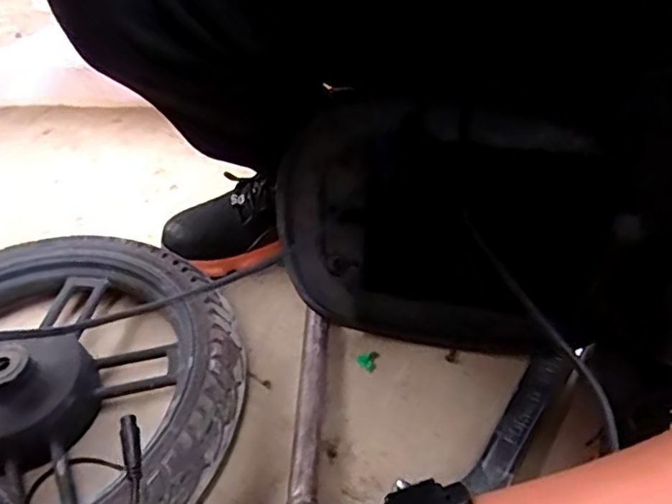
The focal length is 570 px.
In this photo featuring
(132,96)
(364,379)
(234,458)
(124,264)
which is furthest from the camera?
(132,96)

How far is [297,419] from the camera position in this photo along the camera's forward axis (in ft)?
1.617

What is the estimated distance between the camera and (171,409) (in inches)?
18.46

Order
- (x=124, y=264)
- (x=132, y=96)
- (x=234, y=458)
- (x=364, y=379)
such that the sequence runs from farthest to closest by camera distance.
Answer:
(x=132, y=96) → (x=124, y=264) → (x=364, y=379) → (x=234, y=458)

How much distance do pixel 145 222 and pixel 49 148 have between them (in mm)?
265

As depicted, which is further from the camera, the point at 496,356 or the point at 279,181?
the point at 496,356

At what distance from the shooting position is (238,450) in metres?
0.496

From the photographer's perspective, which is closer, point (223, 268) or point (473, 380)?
point (473, 380)

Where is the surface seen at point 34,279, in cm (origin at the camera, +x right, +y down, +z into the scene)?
(-32.2, 3.0, 60.9)

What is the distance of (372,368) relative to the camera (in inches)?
21.61

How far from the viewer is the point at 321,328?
56.3 cm

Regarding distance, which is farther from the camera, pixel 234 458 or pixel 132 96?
pixel 132 96

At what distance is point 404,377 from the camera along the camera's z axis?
21.33 inches

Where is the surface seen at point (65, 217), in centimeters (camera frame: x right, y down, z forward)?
(-35.8, -4.6, 75.5)

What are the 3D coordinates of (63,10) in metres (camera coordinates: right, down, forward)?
(-0.139, -0.123, 0.290)

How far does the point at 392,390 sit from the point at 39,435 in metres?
0.304

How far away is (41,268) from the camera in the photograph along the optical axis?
607mm

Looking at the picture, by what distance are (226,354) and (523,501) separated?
36.2cm

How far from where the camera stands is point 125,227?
74.2 centimetres

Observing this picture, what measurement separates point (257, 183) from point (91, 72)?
1.449 feet

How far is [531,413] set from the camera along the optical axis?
49.1 cm

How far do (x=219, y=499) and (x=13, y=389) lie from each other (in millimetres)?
200
